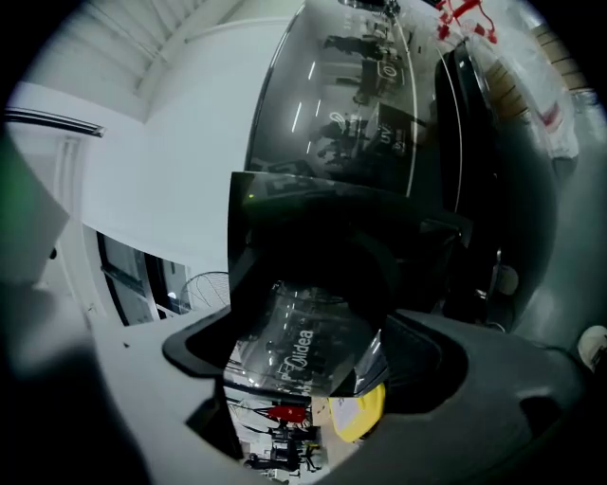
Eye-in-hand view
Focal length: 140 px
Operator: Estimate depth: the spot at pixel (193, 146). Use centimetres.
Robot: Roughly 52.9 cm.
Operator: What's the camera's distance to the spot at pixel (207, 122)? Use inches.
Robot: I'd say 19.7 in.
